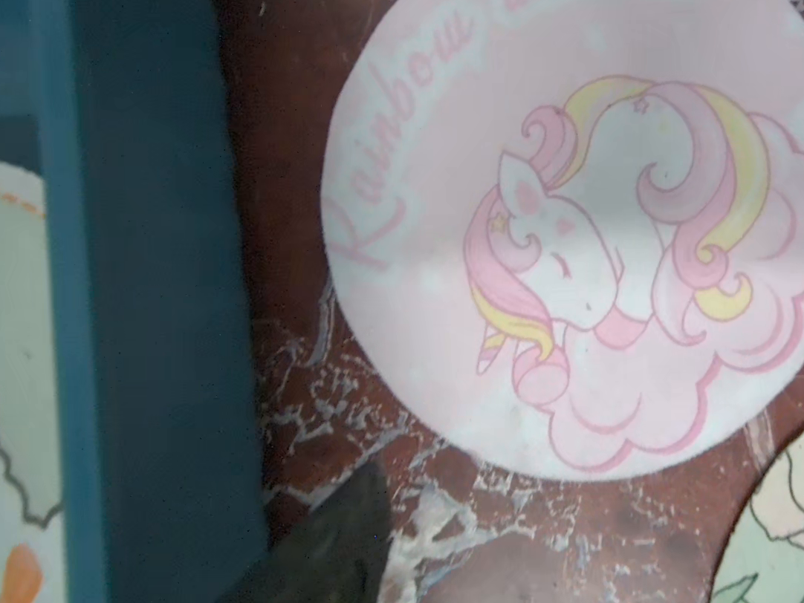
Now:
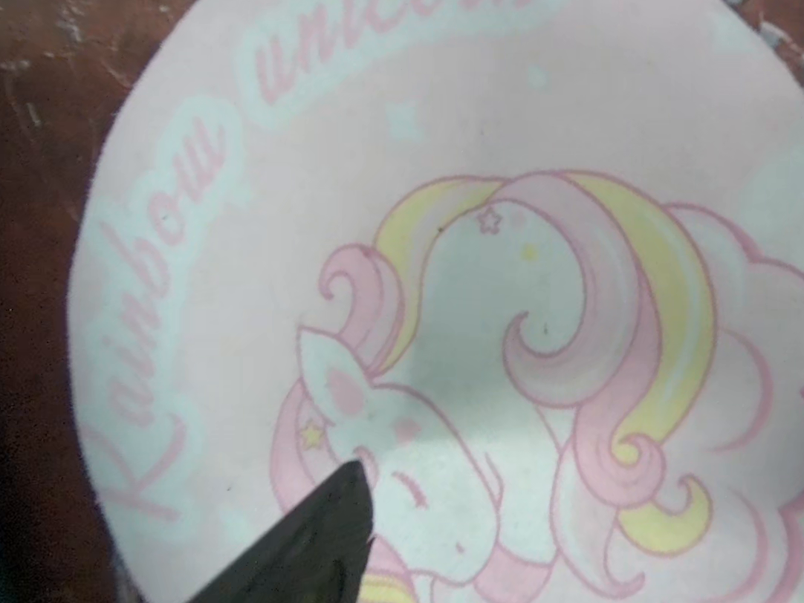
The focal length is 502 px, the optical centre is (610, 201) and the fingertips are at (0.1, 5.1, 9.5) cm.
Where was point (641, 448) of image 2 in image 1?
[715, 253]
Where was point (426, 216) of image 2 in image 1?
[601, 96]
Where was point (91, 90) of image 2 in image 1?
out of view
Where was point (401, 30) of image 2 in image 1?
out of view
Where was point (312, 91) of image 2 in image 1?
[539, 9]
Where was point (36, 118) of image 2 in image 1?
out of view
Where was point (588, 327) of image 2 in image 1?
[693, 176]
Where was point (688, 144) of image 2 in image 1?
[765, 81]
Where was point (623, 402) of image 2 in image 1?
[707, 224]
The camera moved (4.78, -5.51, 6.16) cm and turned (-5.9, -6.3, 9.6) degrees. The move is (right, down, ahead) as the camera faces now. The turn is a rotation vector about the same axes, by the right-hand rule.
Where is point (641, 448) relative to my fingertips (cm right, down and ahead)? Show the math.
Same point in image 1: (715, 253)
Lens distortion: small
With the camera's turn undone = (715, 253) rotated by (5.9, 6.3, -9.6) degrees = (777, 179)
Parallax in y = 179 - 448 = -269 px
Pixels from centre = 179 - 201 = -22 px
Depth = (focal length * move down - pixels from centre * move ahead) / parallax = (502 * (-5.51) - (-22) * 6.16) / (-269) = (-2766.02 - (-135.52)) / (-269) = -2630.5 / (-269) = 9.8 cm
Right of the camera ~ 0.6 cm
Down from the camera ~ 4.5 cm
From the fingertips = (right, down, depth) - fingertips = (0.6, 4.5, 9.8) - (0.1, 5.1, 9.5) = (0.5, -0.6, 0.3) cm
If I closed now, would that point be between the fingertips? yes
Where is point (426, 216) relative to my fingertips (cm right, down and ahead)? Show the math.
Same point in image 1: (601, 96)
Lens distortion: small
With the camera's turn undone = (601, 96) rotated by (5.9, 6.3, -9.6) degrees = (634, 39)
Parallax in x = 634 - 426 = 208 px
Pixels from centre = 634 - 610 = 24 px
Depth = (focal length * move right - pixels from centre * move ahead) / parallax = (502 * 4.78 - 24 * 6.16) / 208 = (2399.56 - 147.84) / 208 = 2251.72 / 208 = 10.8 cm
Right of the camera = (x - centre x) * depth / focal length = (426 - 610) * 10.8 / 502 = -4.0 cm
Down from the camera = (y - centre y) * depth / focal length = (216 - 201) * 10.8 / 502 = 0.3 cm
From the fingertips = (right, down, depth) - fingertips = (-4.0, 0.3, 10.8) - (0.1, 5.1, 9.5) = (-4.1, -4.8, 1.3) cm
If I closed now, would that point be between the fingertips? no
